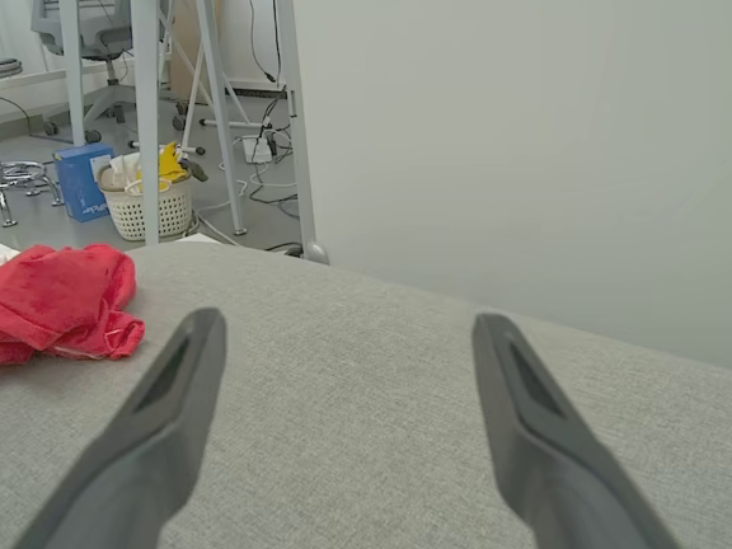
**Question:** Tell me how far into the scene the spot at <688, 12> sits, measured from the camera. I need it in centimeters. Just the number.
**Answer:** 50.3

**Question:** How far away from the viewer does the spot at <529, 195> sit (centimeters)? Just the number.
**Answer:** 64.8

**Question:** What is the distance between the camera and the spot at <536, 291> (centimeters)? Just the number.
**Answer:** 68.7

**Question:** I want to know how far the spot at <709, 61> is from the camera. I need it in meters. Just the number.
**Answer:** 0.506

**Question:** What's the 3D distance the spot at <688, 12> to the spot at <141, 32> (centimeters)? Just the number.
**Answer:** 96.4

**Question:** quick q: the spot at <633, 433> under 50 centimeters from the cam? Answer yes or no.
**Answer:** yes

